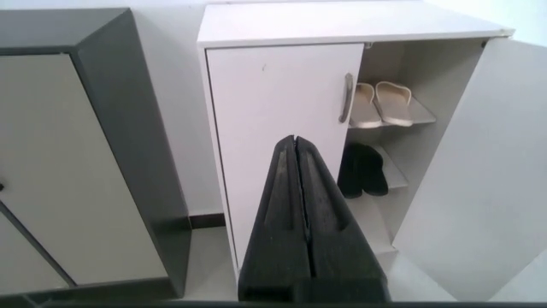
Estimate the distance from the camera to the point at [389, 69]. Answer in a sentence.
The range from the camera to the point at [389, 69] is 730 mm.
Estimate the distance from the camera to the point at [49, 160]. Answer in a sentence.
The range from the camera to the point at [49, 160] is 472 mm.
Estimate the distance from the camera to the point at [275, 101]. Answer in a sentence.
The range from the camera to the point at [275, 101] is 461 mm.
